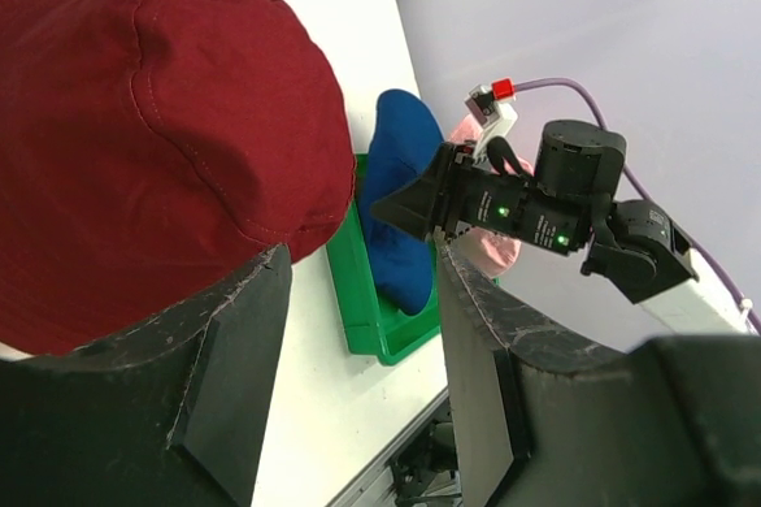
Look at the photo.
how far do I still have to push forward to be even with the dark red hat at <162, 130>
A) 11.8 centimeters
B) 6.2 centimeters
B
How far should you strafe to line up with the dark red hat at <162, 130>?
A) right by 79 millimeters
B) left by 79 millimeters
B
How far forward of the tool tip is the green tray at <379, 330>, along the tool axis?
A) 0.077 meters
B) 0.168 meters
B
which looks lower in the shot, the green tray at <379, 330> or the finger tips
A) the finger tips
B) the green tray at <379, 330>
B
